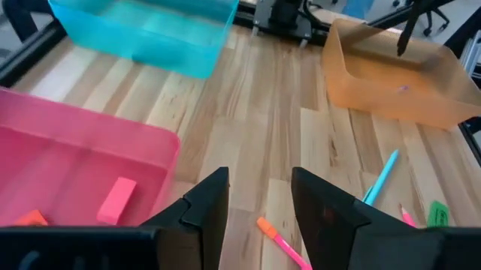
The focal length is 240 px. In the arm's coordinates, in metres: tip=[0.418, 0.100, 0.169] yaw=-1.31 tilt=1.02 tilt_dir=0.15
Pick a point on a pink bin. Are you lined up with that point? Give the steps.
Pink bin: at (72, 148)
Going straight down, the gripper lands at: (222, 262)
Error right in the image ≈ -0.189 m
Error up in the image ≈ 0.116 m
Image right, in the arm's axes = (cos(yaw), sin(yaw)) = (cos(-1.31), sin(-1.31)) = (0.258, -0.966)
Image up, in the arm's axes = (-sin(yaw), cos(yaw)) = (0.966, 0.258)
Move = error right * image right + error up * image up = -0.189 * (0.258, -0.966) + 0.116 * (0.966, 0.258) = (0.063, 0.213) m
Goal = tip + move = (0.418, 0.100) + (0.063, 0.213) = (0.481, 0.313) m
Distance to move = sqrt(0.063^2 + 0.213^2) = 0.222 m
Lined up (within 0.02 m)? 0.222 >= 0.02, so no
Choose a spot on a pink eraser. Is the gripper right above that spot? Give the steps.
Pink eraser: at (113, 207)
Going straight down, the gripper lands at: (222, 262)
Error right in the image ≈ -0.120 m
Error up in the image ≈ 0.047 m
Image right, in the arm's axes = (cos(yaw), sin(yaw)) = (cos(-1.31), sin(-1.31)) = (0.258, -0.966)
Image up, in the arm's axes = (-sin(yaw), cos(yaw)) = (0.966, 0.258)
Move = error right * image right + error up * image up = -0.120 * (0.258, -0.966) + 0.047 * (0.966, 0.258) = (0.014, 0.128) m
Goal = tip + move = (0.418, 0.100) + (0.014, 0.128) = (0.432, 0.228) m
Distance to move = sqrt(0.014^2 + 0.128^2) = 0.129 m
Lined up (within 0.02 m)? 0.129 >= 0.02, so no
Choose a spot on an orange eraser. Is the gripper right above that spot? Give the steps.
Orange eraser: at (264, 225)
Going straight down, the gripper lands at: (222, 262)
Error right in the image ≈ 0.045 m
Error up in the image ≈ 0.039 m
Image right, in the arm's axes = (cos(yaw), sin(yaw)) = (cos(-1.31), sin(-1.31)) = (0.258, -0.966)
Image up, in the arm's axes = (-sin(yaw), cos(yaw)) = (0.966, 0.258)
Move = error right * image right + error up * image up = 0.045 * (0.258, -0.966) + 0.039 * (0.966, 0.258) = (0.049, -0.033) m
Goal = tip + move = (0.418, 0.100) + (0.049, -0.033) = (0.467, 0.067) m
Distance to move = sqrt(0.049^2 + (-0.033)^2) = 0.059 m
Lined up (within 0.02 m)? 0.059 >= 0.02, so no
